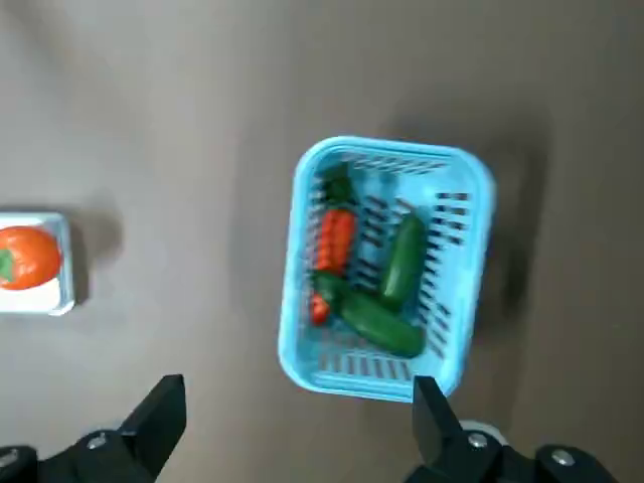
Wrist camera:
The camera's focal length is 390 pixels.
Question: The basket at pixel (396, 176) — how wide is it in reality (centimetres)? Leave out the unit.
Answer: 20.3

Question: distance camera the tomato at pixel (30, 254)
Report lengths in centimetres. Leave out the unit.
Answer: 48.0

Question: Tell me the distance between the basket at pixel (396, 176) and the tomato at pixel (30, 254). Report lengths in centimetres. Leave out the unit.
Answer: 48.3

